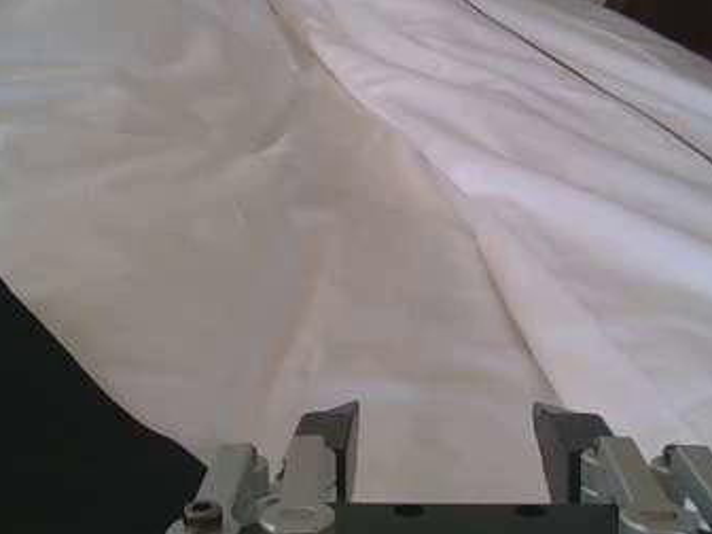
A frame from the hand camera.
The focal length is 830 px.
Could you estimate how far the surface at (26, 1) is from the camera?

Maybe 0.562 m.

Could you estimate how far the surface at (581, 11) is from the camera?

Maybe 1.533 m.

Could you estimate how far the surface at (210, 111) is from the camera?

Maybe 0.512 m.

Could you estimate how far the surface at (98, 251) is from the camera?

Maybe 0.318 m.

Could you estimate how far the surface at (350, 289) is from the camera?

Maybe 0.362 m.

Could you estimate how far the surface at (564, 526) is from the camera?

Maybe 0.132 m.

